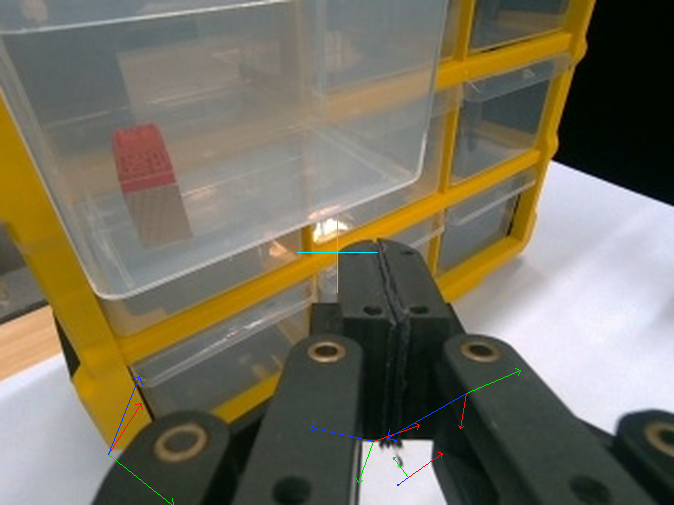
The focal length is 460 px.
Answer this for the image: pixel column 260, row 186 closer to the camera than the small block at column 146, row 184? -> No
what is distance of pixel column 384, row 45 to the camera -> The depth is 5.1 in.
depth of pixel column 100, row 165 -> Close to 3.9 in.
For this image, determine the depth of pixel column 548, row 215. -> The camera is 20.9 in from pixel column 548, row 215.
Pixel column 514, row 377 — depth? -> That's 2.7 in.
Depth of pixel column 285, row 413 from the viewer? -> That's 2.4 in.
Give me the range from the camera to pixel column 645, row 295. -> Close to 16.7 in.
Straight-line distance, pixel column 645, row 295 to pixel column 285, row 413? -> My estimate is 18.4 in.
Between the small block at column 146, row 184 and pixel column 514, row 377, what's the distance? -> Close to 3.6 in.
